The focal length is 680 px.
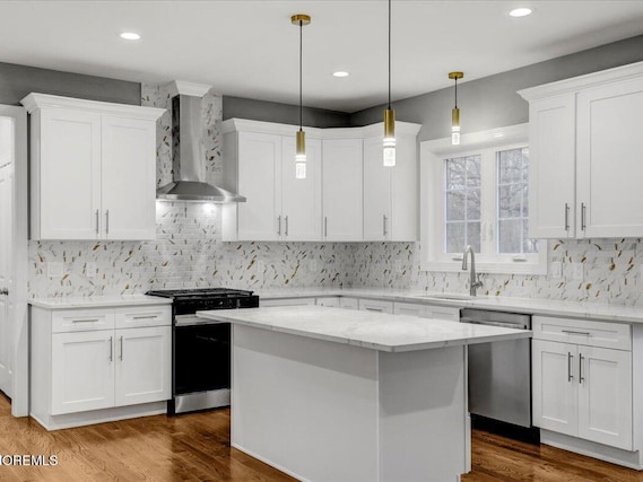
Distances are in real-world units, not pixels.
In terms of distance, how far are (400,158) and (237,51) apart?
6.29 ft

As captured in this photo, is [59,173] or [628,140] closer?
[628,140]

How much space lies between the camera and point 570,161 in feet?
14.8

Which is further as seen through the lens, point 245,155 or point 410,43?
point 245,155

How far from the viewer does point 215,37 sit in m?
4.48

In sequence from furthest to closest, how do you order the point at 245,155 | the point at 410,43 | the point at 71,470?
1. the point at 245,155
2. the point at 410,43
3. the point at 71,470

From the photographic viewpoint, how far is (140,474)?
12.5 ft

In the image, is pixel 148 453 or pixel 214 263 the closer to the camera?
pixel 148 453

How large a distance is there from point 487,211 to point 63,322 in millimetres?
3370

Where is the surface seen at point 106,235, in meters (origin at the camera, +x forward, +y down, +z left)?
(5.17, -0.04, 1.64)

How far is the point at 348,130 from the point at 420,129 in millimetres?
663

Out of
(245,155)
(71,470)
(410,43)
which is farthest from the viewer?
(245,155)

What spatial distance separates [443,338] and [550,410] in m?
1.70

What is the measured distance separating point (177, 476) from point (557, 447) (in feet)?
7.75

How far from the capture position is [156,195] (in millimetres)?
5402

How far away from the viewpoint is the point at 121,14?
4006 millimetres

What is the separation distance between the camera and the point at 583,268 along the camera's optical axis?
481 cm

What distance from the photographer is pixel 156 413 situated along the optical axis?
17.0 ft

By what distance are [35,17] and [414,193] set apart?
3.42 metres

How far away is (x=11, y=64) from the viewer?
5.06m

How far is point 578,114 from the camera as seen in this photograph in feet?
14.7

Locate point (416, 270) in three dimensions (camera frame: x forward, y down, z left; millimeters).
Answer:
(6189, 265, -856)

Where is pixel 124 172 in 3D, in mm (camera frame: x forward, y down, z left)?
(5264, -534, 1523)
